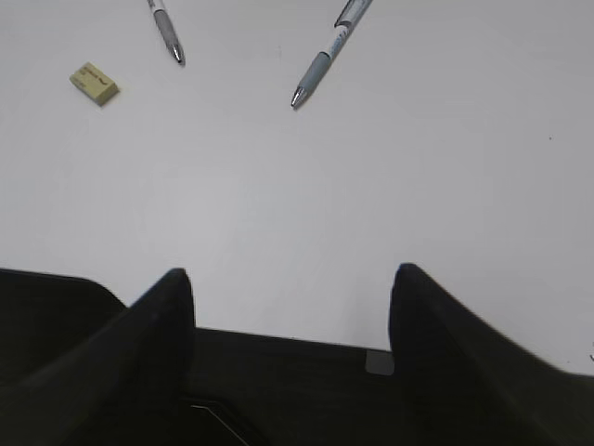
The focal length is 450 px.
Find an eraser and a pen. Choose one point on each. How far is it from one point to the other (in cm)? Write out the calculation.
Eraser: pixel (89, 79), depth ≈ 36.5 cm
Pen: pixel (312, 74), depth ≈ 36.7 cm
Gap in the image plane ≈ 17.7 cm
Depth gap = 36.7 - 36.5 = 0.2 cm
Distance = √(gap in the image plane² + depth gap²) = √(17.7² + 0.2²) = 17.7 cm
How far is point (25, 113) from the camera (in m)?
0.366
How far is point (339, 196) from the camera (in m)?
0.338
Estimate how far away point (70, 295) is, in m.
0.321
